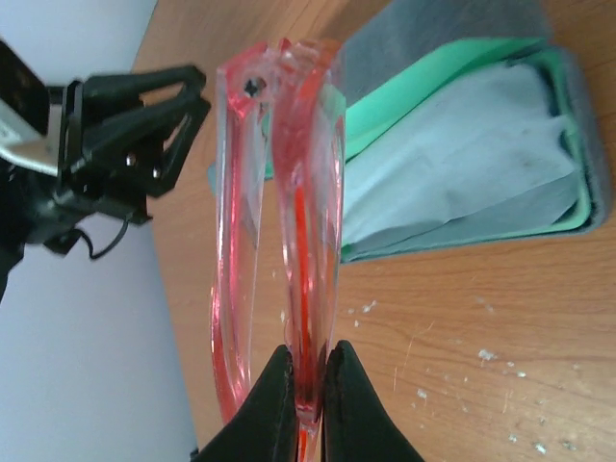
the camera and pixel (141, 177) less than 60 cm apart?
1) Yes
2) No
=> 1
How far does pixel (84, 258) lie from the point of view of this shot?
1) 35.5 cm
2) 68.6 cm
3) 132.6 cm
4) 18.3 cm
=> 2
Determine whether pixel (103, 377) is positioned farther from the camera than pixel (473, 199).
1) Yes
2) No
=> 1
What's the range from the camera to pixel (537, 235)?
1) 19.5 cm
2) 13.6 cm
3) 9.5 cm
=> 2
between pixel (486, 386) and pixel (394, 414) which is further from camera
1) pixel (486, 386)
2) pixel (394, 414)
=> 2
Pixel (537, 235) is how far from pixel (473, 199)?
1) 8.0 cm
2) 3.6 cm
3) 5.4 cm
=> 2
